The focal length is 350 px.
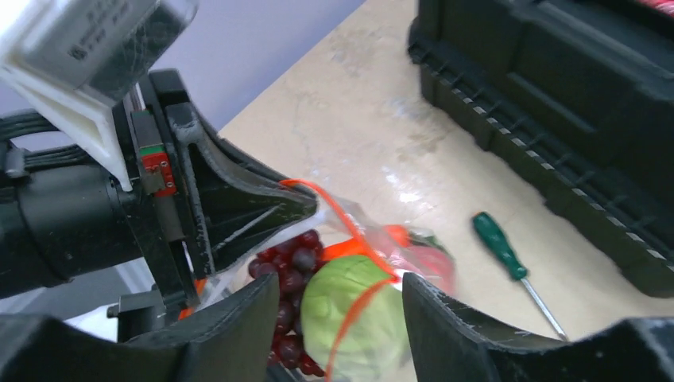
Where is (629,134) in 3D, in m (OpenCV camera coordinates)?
(0.221, -0.047, 0.262)

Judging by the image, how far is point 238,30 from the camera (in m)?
0.529

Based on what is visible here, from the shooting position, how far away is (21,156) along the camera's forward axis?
13.1 cm

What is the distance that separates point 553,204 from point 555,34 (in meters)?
0.199

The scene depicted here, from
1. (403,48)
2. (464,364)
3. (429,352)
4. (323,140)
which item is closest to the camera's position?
(464,364)

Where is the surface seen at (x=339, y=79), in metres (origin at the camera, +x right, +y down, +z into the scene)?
(-0.005, -0.193, 0.579)

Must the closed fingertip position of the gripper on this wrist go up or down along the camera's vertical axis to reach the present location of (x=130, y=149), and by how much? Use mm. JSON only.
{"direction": "up", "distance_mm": 52}

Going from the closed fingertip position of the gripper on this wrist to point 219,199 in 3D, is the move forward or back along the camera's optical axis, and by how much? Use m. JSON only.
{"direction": "forward", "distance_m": 0.026}

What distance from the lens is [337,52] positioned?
60.9 cm

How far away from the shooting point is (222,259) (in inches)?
7.63

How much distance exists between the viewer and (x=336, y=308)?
0.250 meters

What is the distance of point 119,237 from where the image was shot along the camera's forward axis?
0.462ft

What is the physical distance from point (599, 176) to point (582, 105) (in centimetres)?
6.6

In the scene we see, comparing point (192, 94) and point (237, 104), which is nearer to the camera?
point (192, 94)

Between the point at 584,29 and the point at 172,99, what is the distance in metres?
0.307

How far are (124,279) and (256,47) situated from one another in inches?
16.09

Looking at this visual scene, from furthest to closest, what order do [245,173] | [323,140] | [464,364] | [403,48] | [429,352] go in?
[403,48] → [323,140] → [245,173] → [429,352] → [464,364]

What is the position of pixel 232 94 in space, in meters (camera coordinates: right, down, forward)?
(-0.188, -0.172, 0.586)

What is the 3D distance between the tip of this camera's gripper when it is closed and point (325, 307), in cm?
11.8

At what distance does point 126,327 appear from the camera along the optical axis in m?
0.298

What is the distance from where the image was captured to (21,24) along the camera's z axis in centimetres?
8.1

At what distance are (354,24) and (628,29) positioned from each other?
45.8 centimetres

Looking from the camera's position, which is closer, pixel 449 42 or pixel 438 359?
pixel 438 359

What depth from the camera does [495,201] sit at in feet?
1.430

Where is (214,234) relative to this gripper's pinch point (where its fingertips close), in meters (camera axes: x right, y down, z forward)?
(-0.065, -0.016, 0.034)

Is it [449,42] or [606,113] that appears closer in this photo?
[606,113]

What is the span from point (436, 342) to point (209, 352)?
5.7 cm
